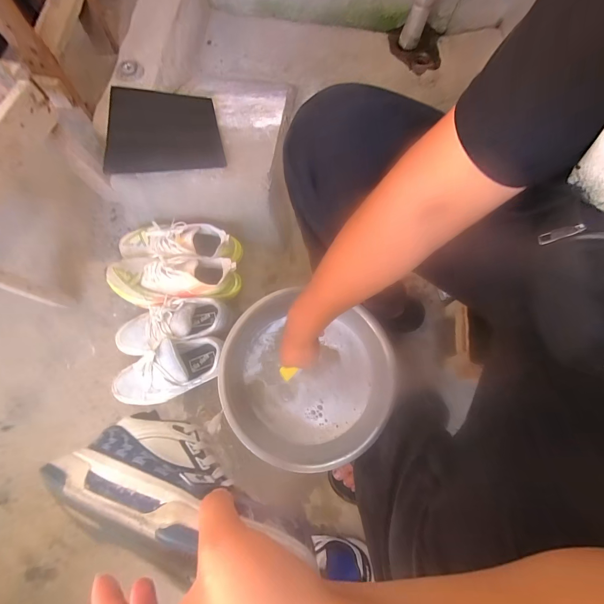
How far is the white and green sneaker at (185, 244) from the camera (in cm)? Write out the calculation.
Edges: (118, 242), (242, 247)
True size across the line of sight ~ 30.5 cm
Size in the image = sqrt((242 - 118)**2 + (247 - 242)**2) = 124 px
Focal length ~ 310 px
Depth = focal length * true size / size in the image = 310 * 30.5 / 124 = 76.2 cm
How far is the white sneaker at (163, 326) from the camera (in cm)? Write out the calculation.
Edges: (115, 339), (228, 308)
True size across the line of sight ~ 26.8 cm
Size in the image = sqrt((228 - 115)**2 + (339 - 308)**2) = 117 px
Depth = focal length * true size / size in the image = 310 * 26.8 / 117 = 71.0 cm
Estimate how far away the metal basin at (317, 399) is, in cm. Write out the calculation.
Edges: (297, 287), (297, 473)
True size across the line of sight ~ 41.0 cm
Size in the image = 473 - 287 = 186 px
Depth = focal length * true size / size in the image = 310 * 41.0 / 186 = 68.3 cm
